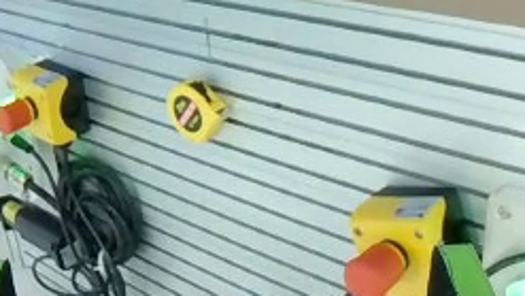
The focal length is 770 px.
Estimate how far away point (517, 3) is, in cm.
36.5
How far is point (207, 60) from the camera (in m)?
0.746
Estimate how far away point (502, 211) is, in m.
0.559
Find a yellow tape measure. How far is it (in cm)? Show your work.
Location: (198, 109)
Opposite edges: (174, 88), (218, 132)
Size in pixels = √((218 - 174)² + (132 - 88)²) = 62 px
Physical size ≈ 6.1 cm
Depth = focal length · physical size / size in pixels = 770 · 6.1 / 62 = 75.8 cm
